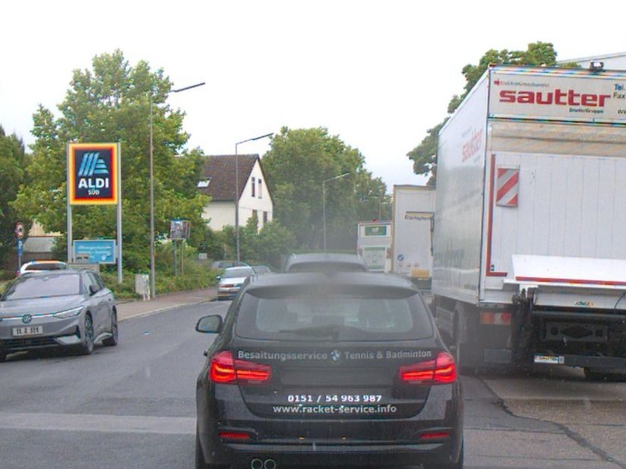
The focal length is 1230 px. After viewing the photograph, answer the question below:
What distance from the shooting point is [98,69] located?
208 feet

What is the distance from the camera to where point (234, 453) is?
7302 millimetres

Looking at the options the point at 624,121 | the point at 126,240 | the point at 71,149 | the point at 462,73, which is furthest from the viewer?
the point at 462,73

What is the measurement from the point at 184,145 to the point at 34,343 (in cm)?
4280

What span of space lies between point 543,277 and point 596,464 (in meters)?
5.22

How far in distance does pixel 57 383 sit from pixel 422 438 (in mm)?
9855

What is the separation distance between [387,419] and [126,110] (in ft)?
180

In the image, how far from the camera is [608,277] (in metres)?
14.6

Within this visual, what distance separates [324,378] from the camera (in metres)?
7.37

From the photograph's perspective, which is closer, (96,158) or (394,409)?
(394,409)

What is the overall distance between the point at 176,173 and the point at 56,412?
51057 mm

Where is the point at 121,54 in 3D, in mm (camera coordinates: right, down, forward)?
(-9775, -8749, 63398)

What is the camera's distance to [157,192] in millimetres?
62199

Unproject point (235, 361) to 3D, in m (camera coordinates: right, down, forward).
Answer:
(-0.47, 0.74, 7.52)

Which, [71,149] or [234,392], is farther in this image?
[71,149]

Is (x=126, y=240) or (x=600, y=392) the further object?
(x=126, y=240)

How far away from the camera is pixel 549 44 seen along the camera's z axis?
74089 mm

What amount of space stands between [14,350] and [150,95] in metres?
43.4

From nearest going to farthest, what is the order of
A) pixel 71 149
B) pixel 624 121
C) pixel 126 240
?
1. pixel 624 121
2. pixel 71 149
3. pixel 126 240

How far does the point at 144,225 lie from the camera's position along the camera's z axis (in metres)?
61.0

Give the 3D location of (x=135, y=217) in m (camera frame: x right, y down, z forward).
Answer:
(-8.76, -0.80, 61.10)

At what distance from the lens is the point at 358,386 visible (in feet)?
24.4

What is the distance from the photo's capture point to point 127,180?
61.3 meters
